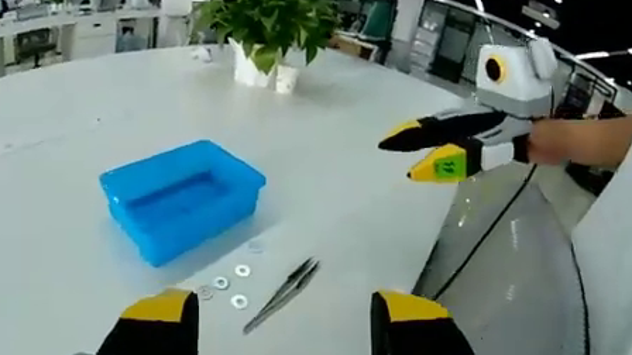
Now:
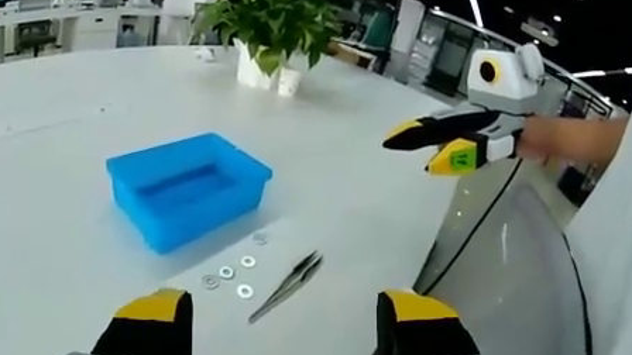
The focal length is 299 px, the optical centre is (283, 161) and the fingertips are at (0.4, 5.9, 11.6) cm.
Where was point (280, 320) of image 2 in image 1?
[275, 329]
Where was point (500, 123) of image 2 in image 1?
[502, 127]
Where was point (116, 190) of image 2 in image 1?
[110, 204]
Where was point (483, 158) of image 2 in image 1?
[476, 166]
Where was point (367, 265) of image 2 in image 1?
[363, 271]
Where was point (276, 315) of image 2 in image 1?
[271, 324]
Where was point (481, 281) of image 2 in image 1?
[493, 277]
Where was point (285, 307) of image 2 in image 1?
[280, 316]
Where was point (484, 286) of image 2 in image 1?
[495, 282]
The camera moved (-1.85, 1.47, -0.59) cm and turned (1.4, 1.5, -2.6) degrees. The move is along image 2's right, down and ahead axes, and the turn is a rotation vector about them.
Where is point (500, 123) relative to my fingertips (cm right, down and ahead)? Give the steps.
Same point in image 1: (502, 127)
Lens distortion: too large to triangulate
Depth by eye ≈ 23.7 cm
Right of the camera ≈ 21.4 cm
Down from the camera ≈ -3.8 cm
Offset = (right, down, depth) − fingertips = (21.4, -3.8, 23.7) − (0.4, 5.9, 11.6) = (21.0, -9.7, 12.1) cm
Is that point where the fingertips would close? no
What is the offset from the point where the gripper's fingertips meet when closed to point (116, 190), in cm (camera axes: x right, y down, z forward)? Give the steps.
Same point in image 1: (110, 204)
Lens distortion: too large to triangulate
Depth by eye ≈ 29.0 cm
Right of the camera ≈ -18.3 cm
Down from the camera ≈ 3.2 cm
Offset = (right, down, depth) − fingertips = (-18.3, 3.2, 29.0) − (0.4, 5.9, 11.6) = (-18.7, -2.7, 17.4) cm
Is that point where the fingertips would close? no
